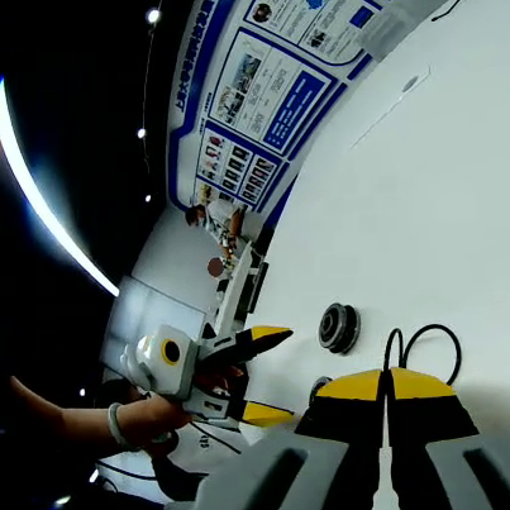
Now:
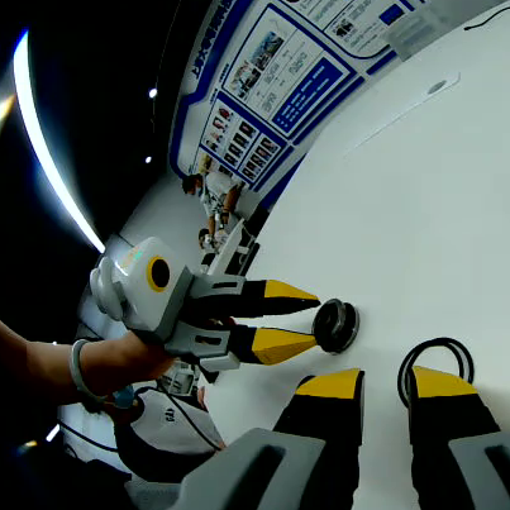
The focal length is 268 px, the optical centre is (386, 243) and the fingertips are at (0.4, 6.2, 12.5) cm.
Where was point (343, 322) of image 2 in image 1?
[345, 323]
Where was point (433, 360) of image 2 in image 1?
[426, 349]
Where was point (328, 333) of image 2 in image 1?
[332, 335]
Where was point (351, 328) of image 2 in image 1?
[353, 328]
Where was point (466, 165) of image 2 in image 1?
[444, 155]
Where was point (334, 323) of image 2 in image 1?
[337, 325]
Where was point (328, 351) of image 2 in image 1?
[335, 352]
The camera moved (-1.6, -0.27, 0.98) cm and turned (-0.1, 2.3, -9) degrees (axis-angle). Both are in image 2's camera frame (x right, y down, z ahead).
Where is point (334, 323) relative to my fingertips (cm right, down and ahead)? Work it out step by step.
Match in image 1: (337, 325)
Lens distortion: too large to triangulate
Depth by eye ≈ 19.4 cm
Right of the camera ≈ -3.9 cm
Down from the camera ≈ 6.1 cm
Offset = (right, down, depth) - fingertips = (-3.9, 6.1, 19.4) - (0.4, 6.2, 12.5) = (-4.3, -0.1, 6.9) cm
Between the fingers? no
